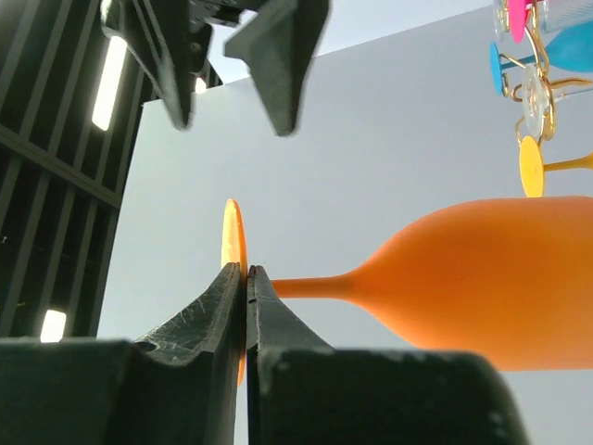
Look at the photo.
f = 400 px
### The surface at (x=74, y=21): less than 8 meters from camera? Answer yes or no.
yes

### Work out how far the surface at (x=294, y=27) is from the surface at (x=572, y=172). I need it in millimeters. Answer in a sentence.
The 3D distance between the surface at (x=294, y=27) and the surface at (x=572, y=172) comes to 728 millimeters.

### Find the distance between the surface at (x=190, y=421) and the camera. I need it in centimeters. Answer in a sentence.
The distance between the lens and the surface at (x=190, y=421) is 5 centimeters.

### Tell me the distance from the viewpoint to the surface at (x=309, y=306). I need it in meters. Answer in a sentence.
The camera is separated from the surface at (x=309, y=306) by 0.78 meters.

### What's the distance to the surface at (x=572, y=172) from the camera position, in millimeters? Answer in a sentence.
In this image, the depth of the surface at (x=572, y=172) is roughly 743 millimeters.

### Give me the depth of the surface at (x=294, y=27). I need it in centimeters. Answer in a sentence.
From the lens, the surface at (x=294, y=27) is about 20 centimeters away.

